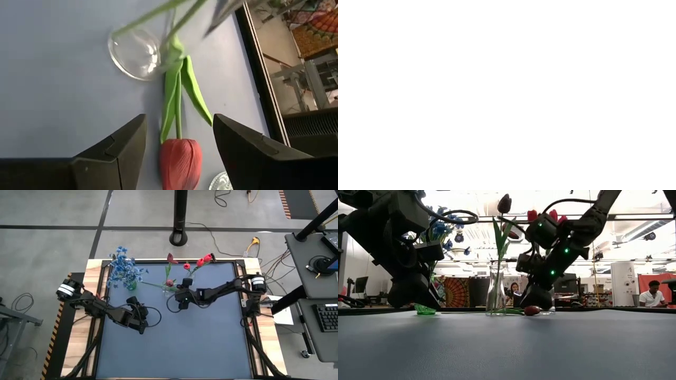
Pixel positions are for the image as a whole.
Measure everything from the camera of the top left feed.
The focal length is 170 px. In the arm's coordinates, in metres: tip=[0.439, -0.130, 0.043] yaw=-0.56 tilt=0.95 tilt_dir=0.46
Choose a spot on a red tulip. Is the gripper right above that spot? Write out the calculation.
Red tulip: pixel (180, 156)
Where the gripper would land: (147, 133)
Gap right in the picture ≈ 0.014 m
Gap up in the picture ≈ -0.019 m
Picture right, in the arm's axes = (cos(yaw), sin(yaw)) = (cos(-0.56), sin(-0.56)) = (0.847, -0.531)
Picture up, in the arm's axes = (-sin(yaw), cos(yaw)) = (0.531, 0.847)
Move = gap right × picture right + gap up × picture up = 0.014 × (0.847, -0.531) + (-0.019) × (0.531, 0.847) = (0.002, -0.024) m
New position = tip + move = (0.439, -0.130) + (0.002, -0.024) = (0.441, -0.154) m
Distance to move = √(0.002² + (-0.024)²) = 0.024 m
Lined up (within 0.02 m)? 0.024 ≥ 0.02, so no
